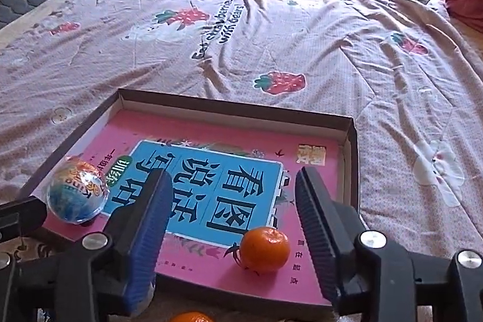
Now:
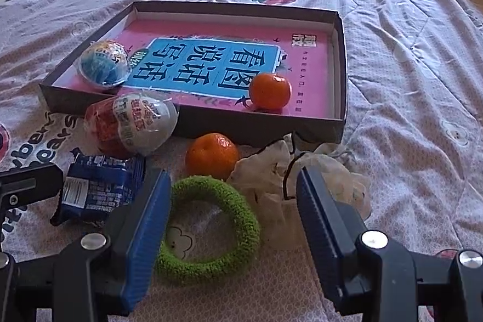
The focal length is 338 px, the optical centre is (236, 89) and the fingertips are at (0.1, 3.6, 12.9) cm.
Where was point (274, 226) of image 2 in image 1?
out of view
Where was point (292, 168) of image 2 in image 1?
out of view
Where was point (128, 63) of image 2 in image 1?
[105, 183]
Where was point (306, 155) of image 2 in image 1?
out of view
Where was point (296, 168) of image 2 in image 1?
out of view
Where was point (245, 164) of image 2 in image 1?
out of view
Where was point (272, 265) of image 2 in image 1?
out of view
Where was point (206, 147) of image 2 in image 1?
out of view
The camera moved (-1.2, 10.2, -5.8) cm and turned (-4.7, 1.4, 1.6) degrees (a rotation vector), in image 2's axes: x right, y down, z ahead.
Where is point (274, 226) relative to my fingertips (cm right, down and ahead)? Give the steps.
Match in image 1: out of view, so can't triangulate
Estimated depth ≈ 19.6 cm
Right of the camera ≈ 2.4 cm
Down from the camera ≈ 8.5 cm
Offset = (right, down, depth) - fingertips = (2.4, 8.5, 19.6) - (0.1, 3.6, 12.9) = (2.3, 4.9, 6.7) cm
Between the fingers? no
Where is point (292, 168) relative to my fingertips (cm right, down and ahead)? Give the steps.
Match in image 1: out of view, so can't triangulate
Estimated depth ≈ 20.8 cm
Right of the camera ≈ 3.6 cm
Down from the camera ≈ 5.0 cm
Offset = (right, down, depth) - fingertips = (3.6, 5.0, 20.8) - (0.1, 3.6, 12.9) = (3.5, 1.4, 7.9) cm
Between the fingers? no
